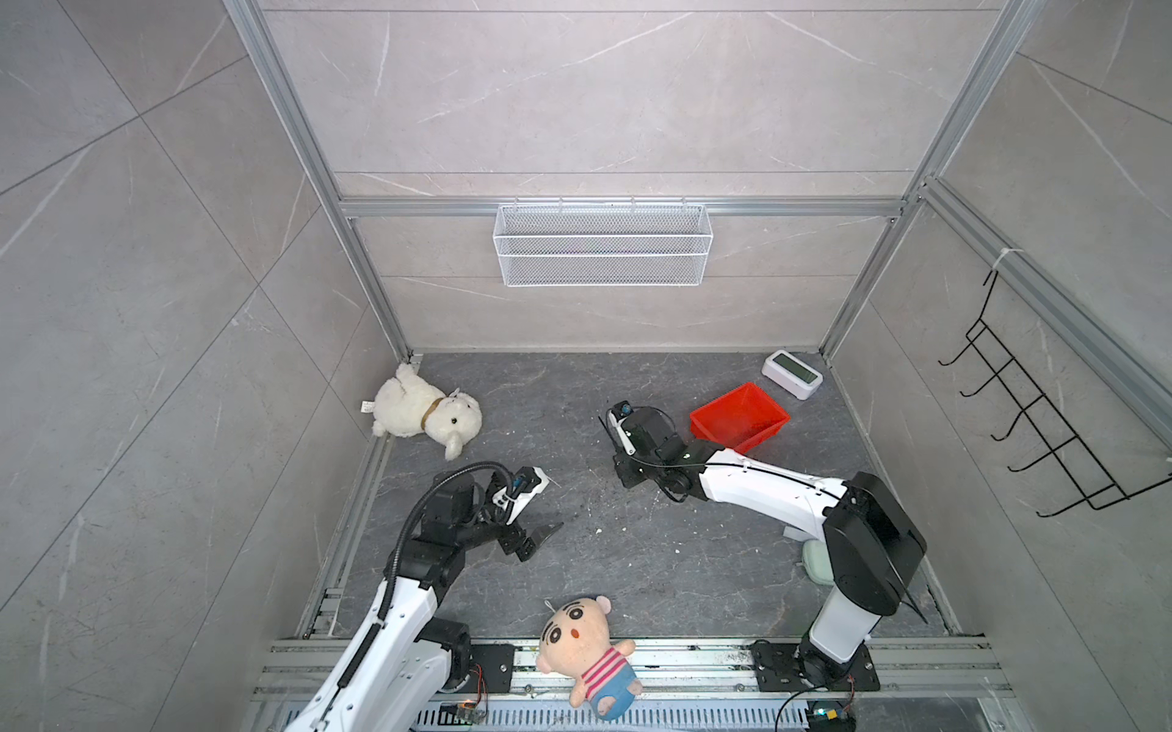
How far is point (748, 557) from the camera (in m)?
0.874
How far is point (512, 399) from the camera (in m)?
1.131
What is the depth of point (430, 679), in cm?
59.7
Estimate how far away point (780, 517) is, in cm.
55.1
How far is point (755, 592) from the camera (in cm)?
83.8
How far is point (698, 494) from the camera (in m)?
0.640
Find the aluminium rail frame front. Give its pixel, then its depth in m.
(685, 685), 0.743 m
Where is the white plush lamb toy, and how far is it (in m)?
(404, 405), 1.001 m
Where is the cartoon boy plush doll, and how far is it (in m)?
(575, 641), 0.701 m
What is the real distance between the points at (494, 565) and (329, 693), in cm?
43.3
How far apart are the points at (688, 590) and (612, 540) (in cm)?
16.9
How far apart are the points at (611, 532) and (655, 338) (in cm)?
56.9
